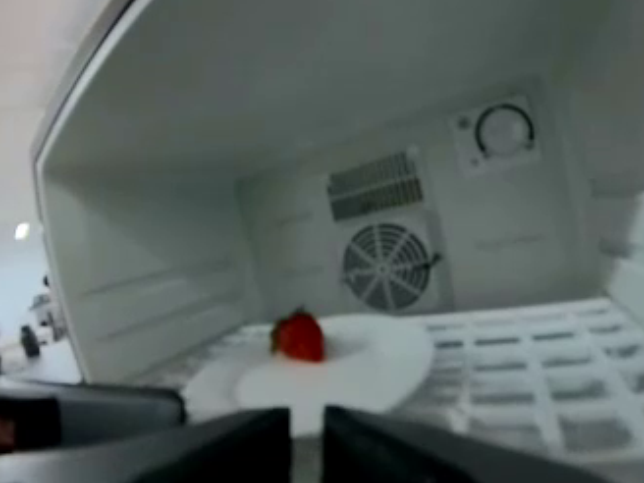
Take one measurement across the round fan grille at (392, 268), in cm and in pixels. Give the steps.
Real size ≈ 7.9 cm
Endpoints: (345, 255), (428, 278)
Size in pixels = sqrt((428 - 345)^2 + (278 - 255)^2) = 86 px
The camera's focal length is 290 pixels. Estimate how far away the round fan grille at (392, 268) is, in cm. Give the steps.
Distance = focal length * real size / size in pixels = 290 * 7.9 / 86 = 26.6 cm
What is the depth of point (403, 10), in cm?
10.9
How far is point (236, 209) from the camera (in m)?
0.347
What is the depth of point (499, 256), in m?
0.214
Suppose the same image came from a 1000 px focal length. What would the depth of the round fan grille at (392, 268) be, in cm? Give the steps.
Distance = focal length * real size / size in pixels = 1000 * 7.9 / 86 = 91.9 cm
